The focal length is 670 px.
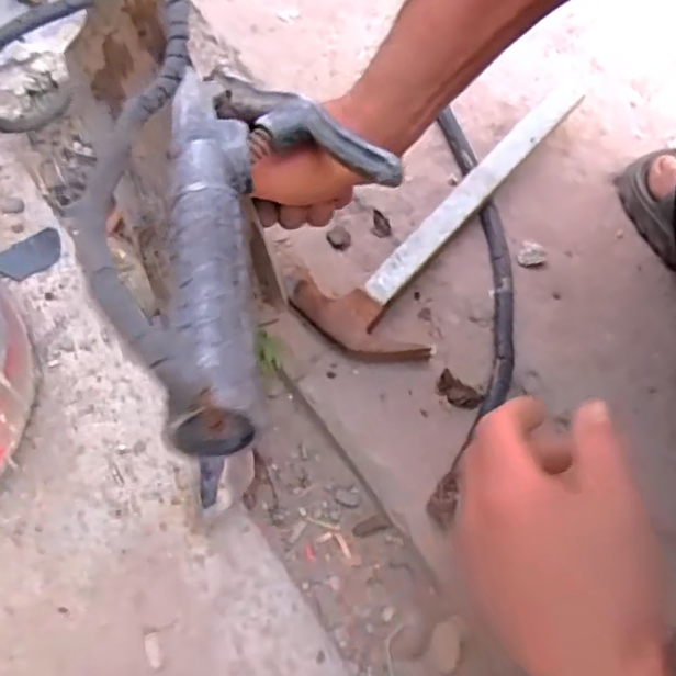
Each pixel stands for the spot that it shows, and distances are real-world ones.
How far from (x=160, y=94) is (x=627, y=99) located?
49.9cm

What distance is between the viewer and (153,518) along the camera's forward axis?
19.17 inches

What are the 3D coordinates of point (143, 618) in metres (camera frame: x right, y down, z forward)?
(-0.131, 0.189, 0.453)

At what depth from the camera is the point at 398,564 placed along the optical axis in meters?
0.500

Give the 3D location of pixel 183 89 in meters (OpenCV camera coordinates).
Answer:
(-0.089, -0.144, 0.390)

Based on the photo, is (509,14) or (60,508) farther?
(60,508)

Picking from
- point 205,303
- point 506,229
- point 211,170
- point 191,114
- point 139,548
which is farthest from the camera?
point 506,229

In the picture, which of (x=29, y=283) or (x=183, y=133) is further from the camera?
(x=29, y=283)

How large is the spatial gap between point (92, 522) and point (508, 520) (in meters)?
0.320

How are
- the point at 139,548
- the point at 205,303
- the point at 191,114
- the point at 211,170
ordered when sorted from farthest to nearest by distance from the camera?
1. the point at 139,548
2. the point at 191,114
3. the point at 211,170
4. the point at 205,303

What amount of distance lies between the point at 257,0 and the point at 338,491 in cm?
53.0

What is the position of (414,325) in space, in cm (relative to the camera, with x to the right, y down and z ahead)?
(6.5, -1.1, 57.0)

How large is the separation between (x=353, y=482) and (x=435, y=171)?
0.296 meters

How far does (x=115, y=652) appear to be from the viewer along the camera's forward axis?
1.452 feet

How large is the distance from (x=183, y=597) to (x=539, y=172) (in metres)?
0.470

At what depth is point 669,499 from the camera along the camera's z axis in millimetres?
507

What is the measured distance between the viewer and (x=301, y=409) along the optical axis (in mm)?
553

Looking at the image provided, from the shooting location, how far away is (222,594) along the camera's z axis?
463 mm

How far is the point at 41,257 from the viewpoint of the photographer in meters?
0.569

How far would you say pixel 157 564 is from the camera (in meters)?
0.475

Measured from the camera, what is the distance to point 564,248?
59.2 centimetres

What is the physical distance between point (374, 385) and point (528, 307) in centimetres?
14.7

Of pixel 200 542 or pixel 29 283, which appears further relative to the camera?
pixel 29 283
